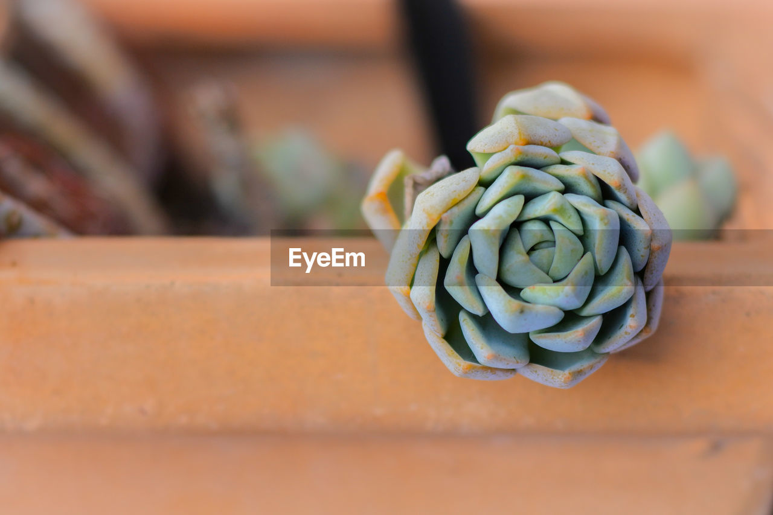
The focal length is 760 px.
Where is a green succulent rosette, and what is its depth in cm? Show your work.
Position in the image: (529, 244)
Edge pixels: (429, 342), (626, 147)
Size in pixels = √((626 - 429)² + (342 - 147)²) = 277 px
Real size ≈ 5.4 cm
Depth = focal length × real size / size in pixels = 760 × 5.4 / 277 = 14.8 cm
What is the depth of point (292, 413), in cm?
18.5
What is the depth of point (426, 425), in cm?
18.3
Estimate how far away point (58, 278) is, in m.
0.185
